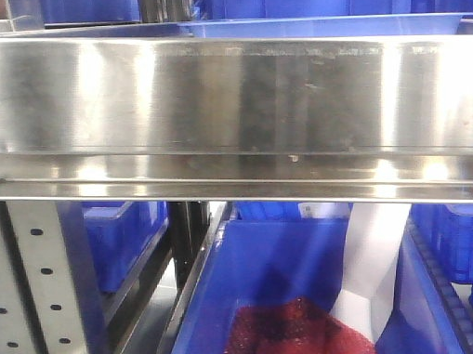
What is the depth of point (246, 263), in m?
0.907
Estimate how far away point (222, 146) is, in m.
0.275
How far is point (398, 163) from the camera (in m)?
0.304
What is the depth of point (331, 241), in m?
0.887
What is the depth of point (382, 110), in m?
0.264
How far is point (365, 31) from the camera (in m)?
0.498
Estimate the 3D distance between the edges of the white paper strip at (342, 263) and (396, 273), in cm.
10.7
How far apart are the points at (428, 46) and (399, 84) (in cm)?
2.6
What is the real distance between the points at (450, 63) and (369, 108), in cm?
5.1
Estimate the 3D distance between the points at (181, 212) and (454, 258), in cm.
69.9
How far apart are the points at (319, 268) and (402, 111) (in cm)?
68.7
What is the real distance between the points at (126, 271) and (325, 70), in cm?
86.3
